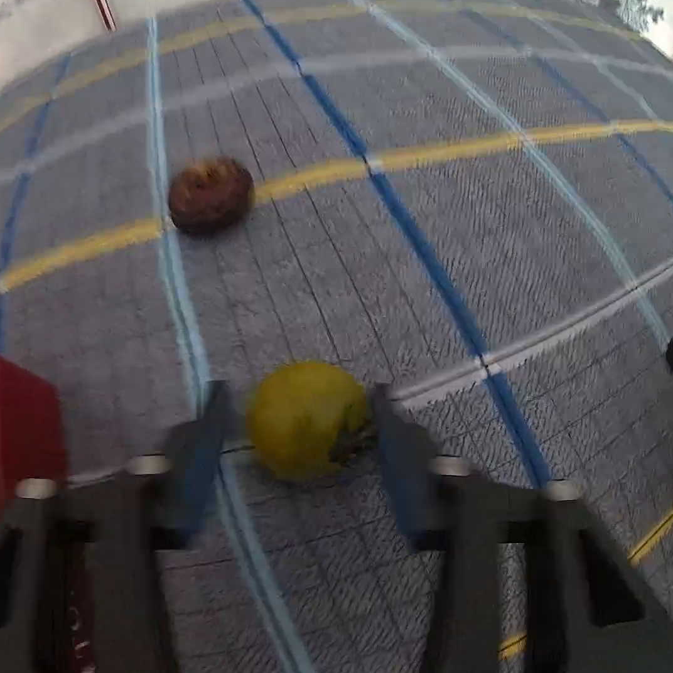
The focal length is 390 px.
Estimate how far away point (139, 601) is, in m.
0.04
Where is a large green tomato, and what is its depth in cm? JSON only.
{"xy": [304, 409], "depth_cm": 10.0}
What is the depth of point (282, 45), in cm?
25.7
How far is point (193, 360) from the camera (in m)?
0.14
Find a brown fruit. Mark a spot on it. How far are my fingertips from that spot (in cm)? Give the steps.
Where the fingertips would meet: at (297, 392), depth ≈ 13.1 cm
Brown fruit: at (209, 196), depth ≈ 15.7 cm
Ahead = object depth - fingertip depth = 15.7 - 13.1 = 2.6 cm
Right of the fingertips ≈ -3.7 cm
Down from the fingertips ≈ -7.5 cm
Straight-line distance = √(ahead² + right² + down²) = √(2.6² + (-3.7)² + (-7.5)²) = 8.8 cm
